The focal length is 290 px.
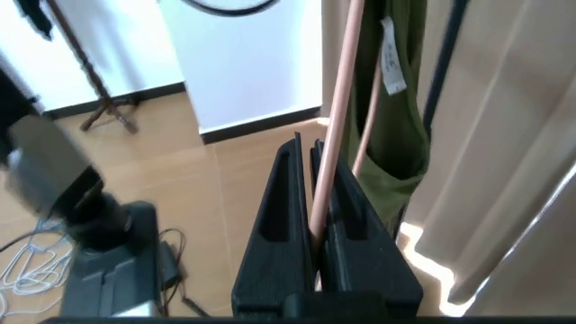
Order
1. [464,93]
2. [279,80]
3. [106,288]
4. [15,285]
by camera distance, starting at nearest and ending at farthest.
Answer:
[106,288]
[464,93]
[15,285]
[279,80]

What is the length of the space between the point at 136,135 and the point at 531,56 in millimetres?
2137

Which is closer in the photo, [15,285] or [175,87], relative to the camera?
[15,285]

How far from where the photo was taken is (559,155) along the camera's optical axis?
0.56 metres

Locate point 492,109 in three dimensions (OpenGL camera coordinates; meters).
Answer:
(0.434, 0.113, -0.610)

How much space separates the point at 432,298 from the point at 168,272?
1.02 meters

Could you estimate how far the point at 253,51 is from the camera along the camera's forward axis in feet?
5.27

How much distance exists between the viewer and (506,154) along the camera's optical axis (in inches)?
24.89

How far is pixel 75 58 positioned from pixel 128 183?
3.416 feet

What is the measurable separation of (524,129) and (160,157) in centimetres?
177.5

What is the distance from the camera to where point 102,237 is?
18.10 inches

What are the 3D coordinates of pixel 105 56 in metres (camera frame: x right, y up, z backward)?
(-1.290, 0.767, -2.075)

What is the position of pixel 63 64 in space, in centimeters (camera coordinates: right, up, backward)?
(-154.8, 68.9, -201.1)

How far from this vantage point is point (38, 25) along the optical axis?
171.0cm

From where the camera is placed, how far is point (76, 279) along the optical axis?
18.03 inches

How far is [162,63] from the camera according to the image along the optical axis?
2228 mm

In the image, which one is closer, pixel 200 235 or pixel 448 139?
pixel 448 139

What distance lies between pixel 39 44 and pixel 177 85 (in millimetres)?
889

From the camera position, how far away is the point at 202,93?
66.02 inches

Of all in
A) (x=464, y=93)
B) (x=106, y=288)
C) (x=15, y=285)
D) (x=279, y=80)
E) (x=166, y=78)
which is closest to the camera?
(x=106, y=288)

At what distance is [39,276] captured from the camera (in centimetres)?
126.7

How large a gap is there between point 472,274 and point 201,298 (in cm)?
97.2
